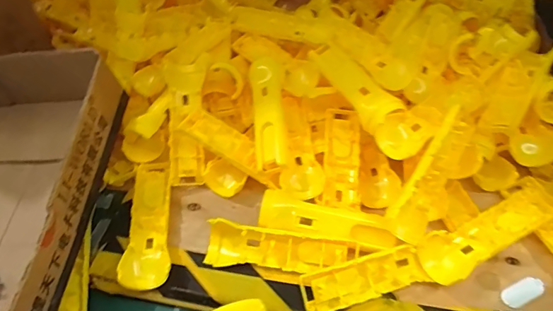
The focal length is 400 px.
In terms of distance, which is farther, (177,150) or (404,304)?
(177,150)

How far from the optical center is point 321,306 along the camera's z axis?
40.3cm

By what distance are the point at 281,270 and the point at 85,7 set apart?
578 mm

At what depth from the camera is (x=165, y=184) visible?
0.501m

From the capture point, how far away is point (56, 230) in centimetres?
37.9

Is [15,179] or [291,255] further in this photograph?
[15,179]

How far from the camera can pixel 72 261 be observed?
0.415 metres

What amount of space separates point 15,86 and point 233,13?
327 mm

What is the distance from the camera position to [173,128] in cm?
50.8

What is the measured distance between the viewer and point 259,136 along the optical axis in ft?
1.613

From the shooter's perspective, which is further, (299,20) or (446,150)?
(299,20)

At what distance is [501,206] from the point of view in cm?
45.5

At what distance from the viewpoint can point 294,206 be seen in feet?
1.444

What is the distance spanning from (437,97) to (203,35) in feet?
1.146

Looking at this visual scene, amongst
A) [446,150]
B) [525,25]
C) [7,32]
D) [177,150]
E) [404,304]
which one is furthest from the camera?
[525,25]

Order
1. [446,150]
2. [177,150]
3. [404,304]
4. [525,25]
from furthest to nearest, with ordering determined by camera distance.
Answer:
[525,25] > [177,150] > [446,150] > [404,304]

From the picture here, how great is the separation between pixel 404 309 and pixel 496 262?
12.5 centimetres

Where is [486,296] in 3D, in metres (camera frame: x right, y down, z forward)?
(0.214, 0.144, 0.409)

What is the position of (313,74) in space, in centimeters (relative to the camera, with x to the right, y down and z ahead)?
(5.0, -11.0, 54.5)

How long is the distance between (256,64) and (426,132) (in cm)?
23.9

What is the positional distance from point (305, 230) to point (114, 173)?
0.881ft

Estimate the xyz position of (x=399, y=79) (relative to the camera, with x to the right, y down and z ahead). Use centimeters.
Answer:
(14.7, -9.1, 47.9)

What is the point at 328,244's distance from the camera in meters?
0.428
